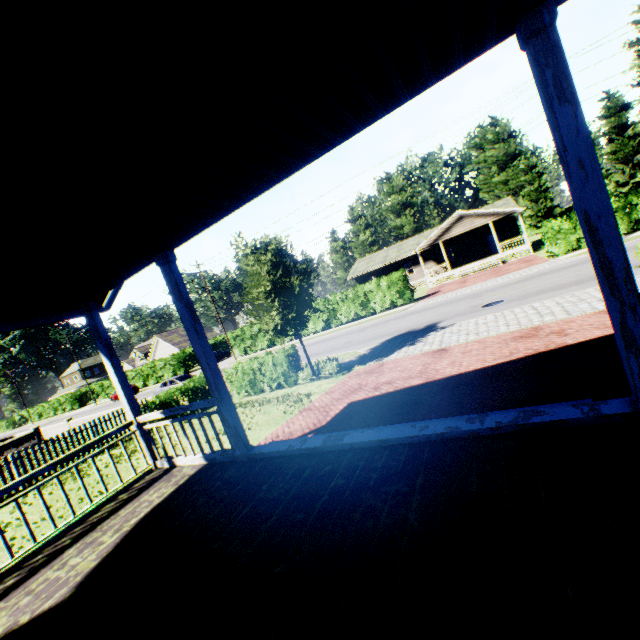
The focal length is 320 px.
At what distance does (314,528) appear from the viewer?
3.01 meters

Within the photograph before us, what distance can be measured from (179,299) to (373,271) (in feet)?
133

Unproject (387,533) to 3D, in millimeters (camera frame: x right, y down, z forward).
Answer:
(555, 1754, 2629)

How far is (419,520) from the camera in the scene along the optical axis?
104 inches

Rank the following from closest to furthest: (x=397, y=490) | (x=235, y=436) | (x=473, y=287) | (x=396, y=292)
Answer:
1. (x=397, y=490)
2. (x=235, y=436)
3. (x=473, y=287)
4. (x=396, y=292)

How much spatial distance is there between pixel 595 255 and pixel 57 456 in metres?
15.7

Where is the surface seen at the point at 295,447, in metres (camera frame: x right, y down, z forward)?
(-0.36, 1.87, 4.69)

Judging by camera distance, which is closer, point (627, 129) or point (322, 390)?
point (322, 390)

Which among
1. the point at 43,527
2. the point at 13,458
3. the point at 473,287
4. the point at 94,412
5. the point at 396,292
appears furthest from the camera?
the point at 94,412

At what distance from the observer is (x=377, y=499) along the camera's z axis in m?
3.07

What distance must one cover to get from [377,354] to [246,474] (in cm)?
1097

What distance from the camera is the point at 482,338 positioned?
11.6 m

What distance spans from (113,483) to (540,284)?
19.8m

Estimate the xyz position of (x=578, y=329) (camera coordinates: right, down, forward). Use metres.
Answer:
(7.06, 0.26, 8.73)

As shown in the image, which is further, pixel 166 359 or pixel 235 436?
pixel 166 359

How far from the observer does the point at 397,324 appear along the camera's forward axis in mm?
20969

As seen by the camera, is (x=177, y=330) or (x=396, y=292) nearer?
(x=396, y=292)

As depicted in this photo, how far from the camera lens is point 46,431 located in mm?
29250

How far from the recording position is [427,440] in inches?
147

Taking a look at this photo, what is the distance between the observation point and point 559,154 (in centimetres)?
270

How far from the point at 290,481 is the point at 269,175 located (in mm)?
3671

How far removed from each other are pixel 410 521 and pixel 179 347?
201 feet

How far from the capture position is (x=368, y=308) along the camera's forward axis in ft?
98.6
